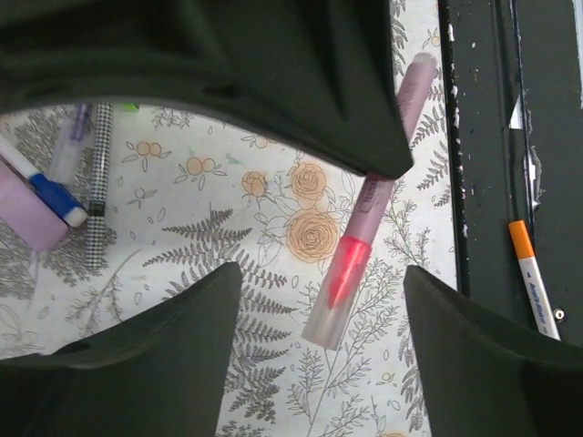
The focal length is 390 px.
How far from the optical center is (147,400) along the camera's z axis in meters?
0.074

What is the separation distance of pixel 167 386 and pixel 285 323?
20.9 cm

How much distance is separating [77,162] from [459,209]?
283 millimetres

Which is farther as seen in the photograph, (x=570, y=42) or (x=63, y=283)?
(x=570, y=42)

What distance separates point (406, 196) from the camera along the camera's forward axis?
300mm

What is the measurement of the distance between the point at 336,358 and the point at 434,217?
133 mm

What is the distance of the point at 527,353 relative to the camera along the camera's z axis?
2.54 inches

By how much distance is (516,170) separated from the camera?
1.011ft

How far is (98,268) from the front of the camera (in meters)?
0.279

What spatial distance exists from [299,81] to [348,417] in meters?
0.264

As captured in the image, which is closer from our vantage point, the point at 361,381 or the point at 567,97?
the point at 361,381

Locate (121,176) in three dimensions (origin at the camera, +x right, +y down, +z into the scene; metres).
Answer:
(-0.117, -0.029, 0.284)

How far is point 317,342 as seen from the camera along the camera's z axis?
13.4cm

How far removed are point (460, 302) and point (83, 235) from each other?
0.258 metres

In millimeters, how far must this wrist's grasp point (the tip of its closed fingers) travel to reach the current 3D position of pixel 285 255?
142

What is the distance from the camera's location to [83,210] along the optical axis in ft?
0.895

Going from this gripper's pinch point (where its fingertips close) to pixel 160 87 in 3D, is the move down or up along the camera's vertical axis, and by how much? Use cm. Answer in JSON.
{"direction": "up", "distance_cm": 4.6}

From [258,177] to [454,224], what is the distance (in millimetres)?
158

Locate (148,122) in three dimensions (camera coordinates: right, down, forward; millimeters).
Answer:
(-100, -68, 288)

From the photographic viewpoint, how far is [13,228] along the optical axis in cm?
26.2

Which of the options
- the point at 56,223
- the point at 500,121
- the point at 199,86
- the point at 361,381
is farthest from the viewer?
the point at 500,121

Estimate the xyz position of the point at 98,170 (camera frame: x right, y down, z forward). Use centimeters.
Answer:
(-12.9, -3.2, 27.6)

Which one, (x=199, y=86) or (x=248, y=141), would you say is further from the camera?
(x=248, y=141)

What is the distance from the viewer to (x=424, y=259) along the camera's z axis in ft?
0.978

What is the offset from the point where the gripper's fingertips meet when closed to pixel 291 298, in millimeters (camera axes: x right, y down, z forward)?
(-12, 38, 140)

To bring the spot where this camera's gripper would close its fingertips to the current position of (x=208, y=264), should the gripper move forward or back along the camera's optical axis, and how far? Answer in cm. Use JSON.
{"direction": "forward", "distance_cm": 13.6}

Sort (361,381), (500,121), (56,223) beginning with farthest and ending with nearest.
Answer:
1. (500,121)
2. (361,381)
3. (56,223)
